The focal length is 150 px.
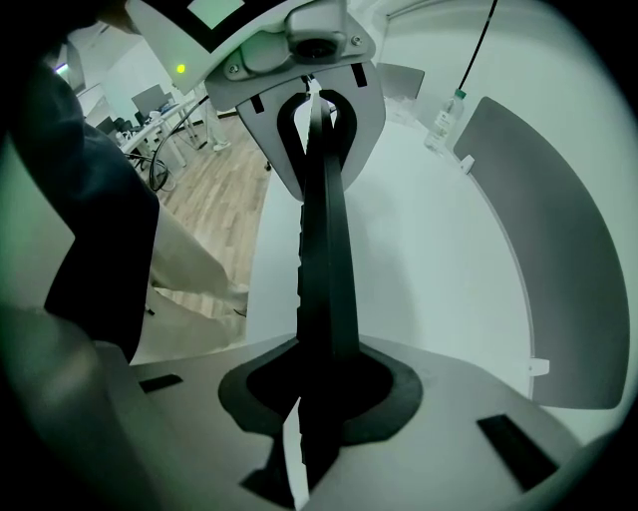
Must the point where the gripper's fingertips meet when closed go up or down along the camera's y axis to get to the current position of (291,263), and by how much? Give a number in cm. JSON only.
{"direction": "up", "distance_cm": 4.7}

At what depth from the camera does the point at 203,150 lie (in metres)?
1.731

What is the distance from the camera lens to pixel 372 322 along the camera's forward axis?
178 millimetres

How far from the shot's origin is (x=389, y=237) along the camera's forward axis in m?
0.228

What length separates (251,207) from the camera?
4.213 feet

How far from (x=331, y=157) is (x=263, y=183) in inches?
62.57

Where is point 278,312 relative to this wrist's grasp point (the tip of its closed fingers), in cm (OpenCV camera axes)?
(-4.4, 1.4, 7.3)

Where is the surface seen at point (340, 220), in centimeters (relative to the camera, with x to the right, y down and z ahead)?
(1.4, -2.6, 9.8)

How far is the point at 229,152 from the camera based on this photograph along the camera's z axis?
5.496ft

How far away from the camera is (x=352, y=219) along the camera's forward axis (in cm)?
24.0

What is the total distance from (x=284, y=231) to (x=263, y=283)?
86 millimetres

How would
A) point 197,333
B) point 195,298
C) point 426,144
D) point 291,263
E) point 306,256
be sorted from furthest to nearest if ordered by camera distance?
point 195,298, point 426,144, point 197,333, point 291,263, point 306,256

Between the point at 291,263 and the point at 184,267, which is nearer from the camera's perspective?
the point at 291,263

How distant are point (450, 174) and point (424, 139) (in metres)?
0.229

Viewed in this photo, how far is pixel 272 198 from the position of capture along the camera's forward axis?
0.257 metres

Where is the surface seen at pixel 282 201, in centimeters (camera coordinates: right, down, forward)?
(-6.6, -10.3, 25.3)

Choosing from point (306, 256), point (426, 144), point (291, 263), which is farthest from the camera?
point (426, 144)

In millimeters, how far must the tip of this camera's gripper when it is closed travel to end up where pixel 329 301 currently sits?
45

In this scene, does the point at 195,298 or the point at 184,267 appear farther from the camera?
the point at 195,298

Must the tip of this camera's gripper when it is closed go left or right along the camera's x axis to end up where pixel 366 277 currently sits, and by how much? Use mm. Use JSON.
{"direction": "right", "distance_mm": 71}

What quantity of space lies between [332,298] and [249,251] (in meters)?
1.187

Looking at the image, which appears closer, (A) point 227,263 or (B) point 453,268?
(B) point 453,268

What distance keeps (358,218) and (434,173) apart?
12.09 inches

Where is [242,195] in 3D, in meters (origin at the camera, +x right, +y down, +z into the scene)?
(-0.765, -0.639, 1.339)

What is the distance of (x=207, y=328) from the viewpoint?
1.268ft

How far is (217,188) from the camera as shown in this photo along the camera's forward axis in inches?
54.17

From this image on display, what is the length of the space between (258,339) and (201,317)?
385 mm
